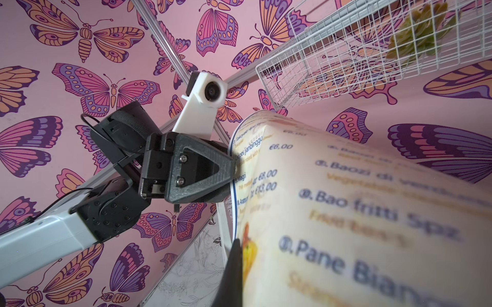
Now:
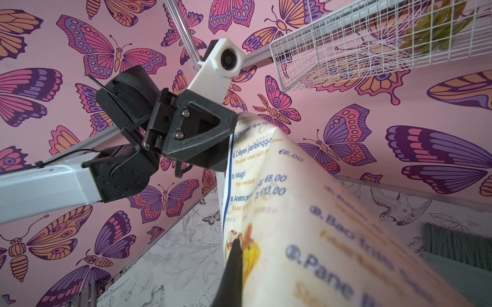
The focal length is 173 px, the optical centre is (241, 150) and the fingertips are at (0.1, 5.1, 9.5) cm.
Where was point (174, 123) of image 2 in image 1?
[172, 169]
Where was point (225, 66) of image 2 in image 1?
[209, 98]
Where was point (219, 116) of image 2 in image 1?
[218, 162]
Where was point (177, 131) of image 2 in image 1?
[177, 178]
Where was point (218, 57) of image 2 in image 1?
[202, 91]
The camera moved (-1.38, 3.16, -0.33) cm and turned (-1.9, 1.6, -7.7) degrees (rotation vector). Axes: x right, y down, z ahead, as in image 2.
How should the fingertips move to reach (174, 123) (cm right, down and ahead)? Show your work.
Same point in image 1: (172, 169)
Lens distortion: small, but non-square pixels can throw off triangulation
Depth: about 17.3 cm
Right of the camera: about -6.8 cm
Down from the camera: about -2.5 cm
From the fingertips = (right, down, depth) - fingertips = (-6.8, -2.5, 17.3) - (0.1, 5.1, 9.5) = (-6.9, -7.6, 7.8) cm
If I closed now, would that point be between the fingertips? no
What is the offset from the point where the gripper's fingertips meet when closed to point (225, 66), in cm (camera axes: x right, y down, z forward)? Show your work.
Same point in image 1: (209, 98)
Lens distortion: small, but non-square pixels can throw off triangulation
Depth: about 20.3 cm
Right of the camera: about -1.9 cm
Down from the camera: about -9.2 cm
From the fingertips = (right, down, depth) - fingertips = (-1.9, -9.2, 20.3) - (0.1, 5.1, 9.5) = (-2.0, -14.3, 10.8) cm
If I closed now, would that point be between the fingertips? no
